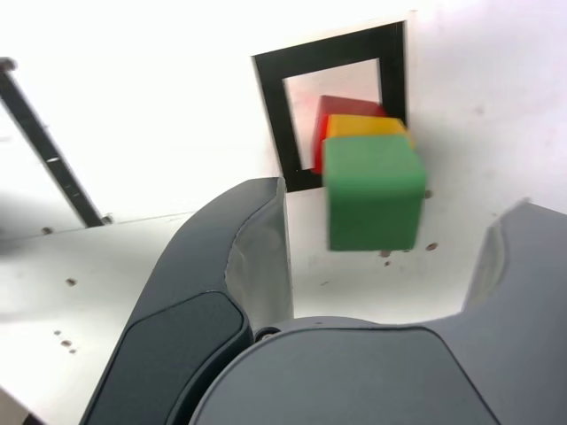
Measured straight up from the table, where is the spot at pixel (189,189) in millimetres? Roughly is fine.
0

